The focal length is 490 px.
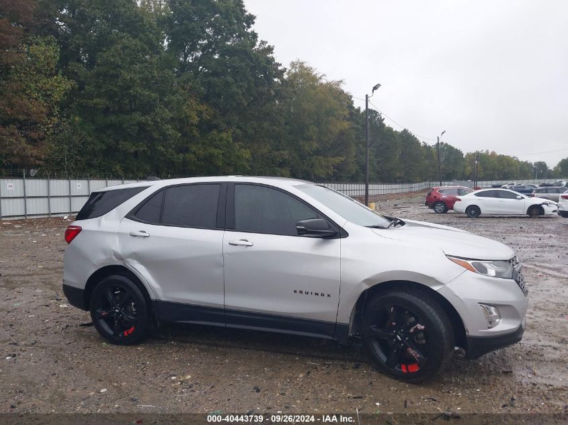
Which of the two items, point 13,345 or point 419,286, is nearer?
point 419,286

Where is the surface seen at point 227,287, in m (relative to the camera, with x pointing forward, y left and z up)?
(4.80, 0.55, -0.73)

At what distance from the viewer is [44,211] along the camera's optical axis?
80.8ft

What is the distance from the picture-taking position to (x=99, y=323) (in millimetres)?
5367

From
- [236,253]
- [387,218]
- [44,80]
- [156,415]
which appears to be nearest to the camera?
[156,415]

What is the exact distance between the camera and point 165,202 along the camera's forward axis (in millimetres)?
5355

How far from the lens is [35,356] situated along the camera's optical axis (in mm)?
5000

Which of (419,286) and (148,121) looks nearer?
(419,286)

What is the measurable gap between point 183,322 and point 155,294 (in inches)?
16.4

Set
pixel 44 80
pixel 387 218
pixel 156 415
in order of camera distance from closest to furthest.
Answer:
pixel 156 415, pixel 387 218, pixel 44 80

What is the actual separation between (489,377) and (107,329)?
3.90 metres

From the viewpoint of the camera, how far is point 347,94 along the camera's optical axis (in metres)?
74.6

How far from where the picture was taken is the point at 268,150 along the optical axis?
51406mm

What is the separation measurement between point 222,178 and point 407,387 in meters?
2.75

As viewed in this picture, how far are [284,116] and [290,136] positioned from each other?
547 inches

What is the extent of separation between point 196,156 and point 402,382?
39.1m

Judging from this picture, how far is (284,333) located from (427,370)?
4.33 feet

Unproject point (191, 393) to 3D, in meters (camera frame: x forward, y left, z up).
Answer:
(4.13, 0.78, -1.52)

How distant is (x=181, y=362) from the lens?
4.81 metres

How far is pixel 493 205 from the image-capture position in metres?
24.7

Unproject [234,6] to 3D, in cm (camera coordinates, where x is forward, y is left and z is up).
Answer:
(4309, 437, 1815)

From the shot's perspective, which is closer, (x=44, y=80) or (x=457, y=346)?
(x=457, y=346)

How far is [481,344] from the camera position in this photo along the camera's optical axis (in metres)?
4.08
